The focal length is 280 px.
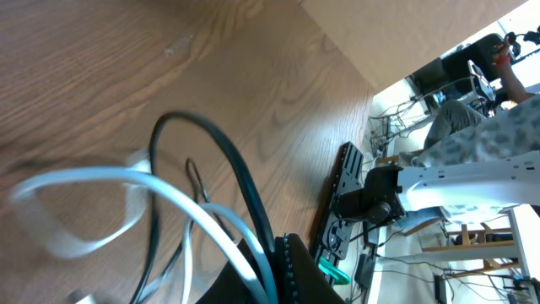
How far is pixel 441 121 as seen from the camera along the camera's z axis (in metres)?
1.926

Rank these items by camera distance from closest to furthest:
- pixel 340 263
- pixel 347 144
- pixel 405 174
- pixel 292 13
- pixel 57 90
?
pixel 57 90 < pixel 405 174 < pixel 340 263 < pixel 347 144 < pixel 292 13

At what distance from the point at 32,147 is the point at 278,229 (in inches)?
14.70

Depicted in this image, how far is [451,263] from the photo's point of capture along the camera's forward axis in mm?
2246

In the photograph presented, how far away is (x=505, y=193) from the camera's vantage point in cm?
37.9

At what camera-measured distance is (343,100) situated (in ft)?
2.663

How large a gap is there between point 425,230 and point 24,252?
2.825 m

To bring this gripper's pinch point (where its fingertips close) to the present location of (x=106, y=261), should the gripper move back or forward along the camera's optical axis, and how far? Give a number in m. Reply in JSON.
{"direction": "forward", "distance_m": 0.229}

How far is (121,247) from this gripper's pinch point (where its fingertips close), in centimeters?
31.8

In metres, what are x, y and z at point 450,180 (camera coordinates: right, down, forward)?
(0.273, 0.043, 0.417)

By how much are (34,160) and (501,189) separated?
603 millimetres

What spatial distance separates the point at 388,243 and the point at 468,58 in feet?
7.699

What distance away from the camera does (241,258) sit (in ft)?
0.233

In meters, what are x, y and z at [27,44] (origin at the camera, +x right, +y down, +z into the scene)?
(-0.321, -0.142, 0.357)

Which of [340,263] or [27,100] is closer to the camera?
[27,100]

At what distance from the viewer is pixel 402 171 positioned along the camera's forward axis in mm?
479

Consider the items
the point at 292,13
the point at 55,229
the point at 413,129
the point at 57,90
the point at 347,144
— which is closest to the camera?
the point at 55,229

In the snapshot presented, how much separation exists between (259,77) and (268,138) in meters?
0.150

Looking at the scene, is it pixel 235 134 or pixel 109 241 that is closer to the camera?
pixel 109 241

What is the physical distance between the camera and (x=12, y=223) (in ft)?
0.940

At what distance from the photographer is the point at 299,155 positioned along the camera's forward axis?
1.979 ft

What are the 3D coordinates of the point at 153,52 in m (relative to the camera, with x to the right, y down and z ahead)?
(-0.204, -0.172, 0.470)

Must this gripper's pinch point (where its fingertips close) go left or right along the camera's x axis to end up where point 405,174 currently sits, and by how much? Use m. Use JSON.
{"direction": "right", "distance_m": 0.231}

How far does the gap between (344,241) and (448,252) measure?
5.307 feet

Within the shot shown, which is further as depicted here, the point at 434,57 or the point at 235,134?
the point at 434,57

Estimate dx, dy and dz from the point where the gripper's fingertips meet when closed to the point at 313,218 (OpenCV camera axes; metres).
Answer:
(0.085, 0.100, 0.464)

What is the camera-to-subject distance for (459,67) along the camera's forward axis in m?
3.106
